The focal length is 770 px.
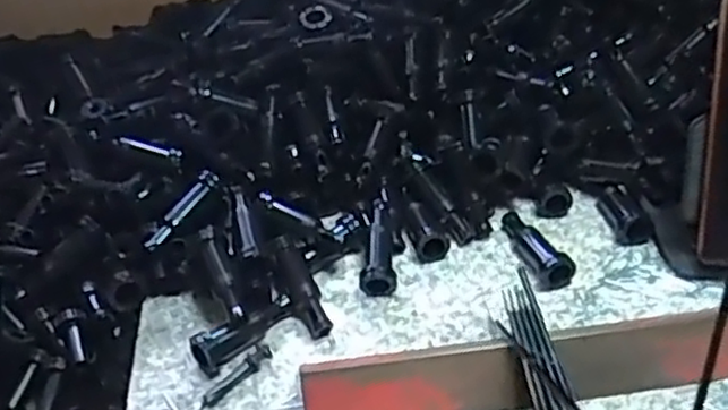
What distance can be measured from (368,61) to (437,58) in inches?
2.10

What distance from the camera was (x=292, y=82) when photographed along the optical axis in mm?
580

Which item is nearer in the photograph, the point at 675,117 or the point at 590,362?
the point at 590,362

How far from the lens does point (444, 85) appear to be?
56.6 centimetres

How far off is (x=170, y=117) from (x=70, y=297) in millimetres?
148

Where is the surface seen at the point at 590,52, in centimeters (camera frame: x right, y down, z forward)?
(17.6, -11.9, 60.6)

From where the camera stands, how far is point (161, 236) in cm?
49.3

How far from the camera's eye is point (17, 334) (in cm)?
46.1

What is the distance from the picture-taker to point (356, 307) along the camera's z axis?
500 mm

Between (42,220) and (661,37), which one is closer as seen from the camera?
(42,220)

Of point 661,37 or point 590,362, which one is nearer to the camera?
point 590,362

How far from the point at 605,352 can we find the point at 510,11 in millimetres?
275

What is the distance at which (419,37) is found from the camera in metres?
0.606

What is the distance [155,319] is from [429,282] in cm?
18.0

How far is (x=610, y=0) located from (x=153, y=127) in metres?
0.383

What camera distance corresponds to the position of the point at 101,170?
1.760 feet

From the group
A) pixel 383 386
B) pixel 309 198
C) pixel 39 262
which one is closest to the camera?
pixel 383 386

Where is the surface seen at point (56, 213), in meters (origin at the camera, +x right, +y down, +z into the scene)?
(-0.196, 0.005, 0.488)

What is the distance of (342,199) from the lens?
0.566 meters

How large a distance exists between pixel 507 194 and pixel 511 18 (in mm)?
145

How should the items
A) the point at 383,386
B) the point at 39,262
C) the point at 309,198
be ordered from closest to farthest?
1. the point at 383,386
2. the point at 39,262
3. the point at 309,198

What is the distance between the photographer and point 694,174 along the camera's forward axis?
1.597 feet

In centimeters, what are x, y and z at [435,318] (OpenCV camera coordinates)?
(4.5, 7.2, 48.9)
